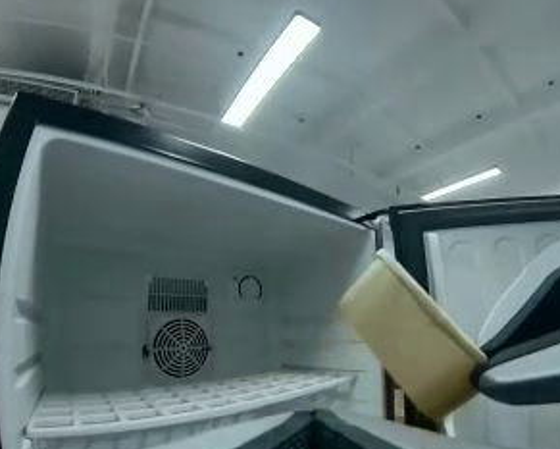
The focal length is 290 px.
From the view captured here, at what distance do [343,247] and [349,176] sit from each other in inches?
163.08

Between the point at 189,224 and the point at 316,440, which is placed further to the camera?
the point at 189,224

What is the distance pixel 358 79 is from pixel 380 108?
584 millimetres

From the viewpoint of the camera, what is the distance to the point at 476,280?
0.31 m

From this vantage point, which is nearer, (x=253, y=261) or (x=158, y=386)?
(x=158, y=386)

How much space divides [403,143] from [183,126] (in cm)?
301.3

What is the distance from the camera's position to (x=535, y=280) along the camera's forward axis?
128 mm

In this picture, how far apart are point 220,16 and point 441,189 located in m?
3.76

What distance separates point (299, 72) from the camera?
9.908ft

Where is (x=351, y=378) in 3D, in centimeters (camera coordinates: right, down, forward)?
(9.4, 20.3, 34.2)

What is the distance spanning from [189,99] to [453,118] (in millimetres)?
3318

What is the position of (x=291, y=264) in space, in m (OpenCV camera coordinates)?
(0.019, 0.066, 0.473)

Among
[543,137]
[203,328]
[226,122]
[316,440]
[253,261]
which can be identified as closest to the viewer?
[316,440]

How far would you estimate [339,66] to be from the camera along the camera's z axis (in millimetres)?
2934

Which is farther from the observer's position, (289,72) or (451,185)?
(451,185)

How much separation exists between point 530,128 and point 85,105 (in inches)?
211.58

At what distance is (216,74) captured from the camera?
292.7 centimetres

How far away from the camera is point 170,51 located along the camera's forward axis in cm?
258.7

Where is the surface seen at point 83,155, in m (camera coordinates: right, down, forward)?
(-0.138, -0.053, 0.188)

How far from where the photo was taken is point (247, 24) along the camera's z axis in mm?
2429

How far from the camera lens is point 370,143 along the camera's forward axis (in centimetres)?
415.9

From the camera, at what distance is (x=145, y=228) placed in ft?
1.04

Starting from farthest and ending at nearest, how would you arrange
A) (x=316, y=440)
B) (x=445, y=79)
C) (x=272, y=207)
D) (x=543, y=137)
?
(x=543, y=137) > (x=445, y=79) > (x=272, y=207) > (x=316, y=440)
